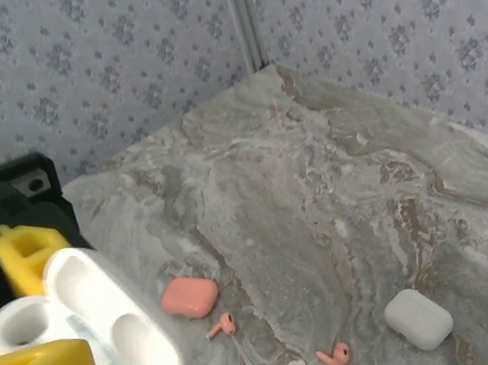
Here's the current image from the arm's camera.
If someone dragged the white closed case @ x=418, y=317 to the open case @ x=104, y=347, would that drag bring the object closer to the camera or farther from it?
closer
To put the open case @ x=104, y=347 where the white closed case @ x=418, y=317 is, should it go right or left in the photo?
right
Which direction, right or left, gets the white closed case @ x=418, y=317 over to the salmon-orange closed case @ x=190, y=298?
left
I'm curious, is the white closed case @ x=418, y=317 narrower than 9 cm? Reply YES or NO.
YES
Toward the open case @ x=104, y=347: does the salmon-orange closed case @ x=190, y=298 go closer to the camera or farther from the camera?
closer
